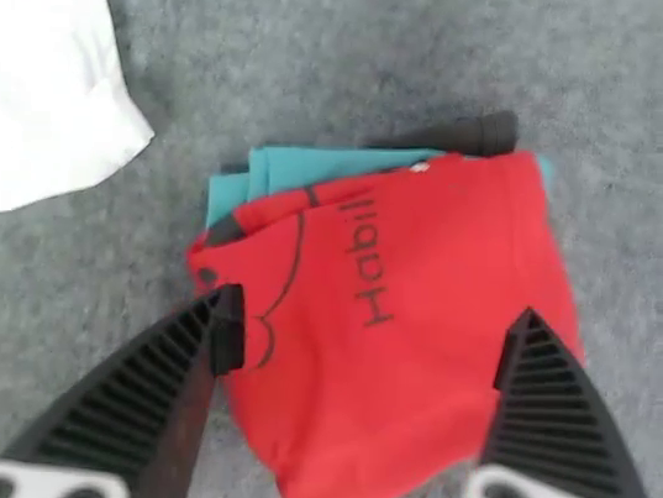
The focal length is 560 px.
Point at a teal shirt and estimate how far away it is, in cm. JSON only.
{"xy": [305, 167], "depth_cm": 26.9}
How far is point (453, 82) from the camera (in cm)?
32.4
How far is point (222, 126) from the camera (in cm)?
29.1
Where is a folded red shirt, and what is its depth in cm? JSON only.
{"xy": [404, 323], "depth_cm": 26.5}
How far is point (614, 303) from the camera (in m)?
0.36
